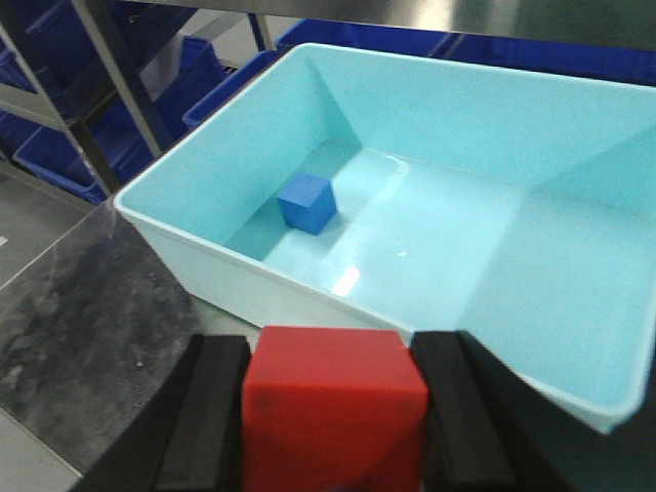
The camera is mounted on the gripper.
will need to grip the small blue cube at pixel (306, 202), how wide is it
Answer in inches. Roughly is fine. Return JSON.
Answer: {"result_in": 2}
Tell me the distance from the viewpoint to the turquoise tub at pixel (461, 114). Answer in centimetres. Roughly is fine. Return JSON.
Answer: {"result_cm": 41}
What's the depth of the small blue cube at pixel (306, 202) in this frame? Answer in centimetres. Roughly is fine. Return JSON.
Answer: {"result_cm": 40}
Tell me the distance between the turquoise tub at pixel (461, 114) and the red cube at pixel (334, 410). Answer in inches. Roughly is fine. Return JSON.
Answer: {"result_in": 14}
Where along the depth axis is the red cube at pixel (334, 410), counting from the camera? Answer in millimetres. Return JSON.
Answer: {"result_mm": 89}
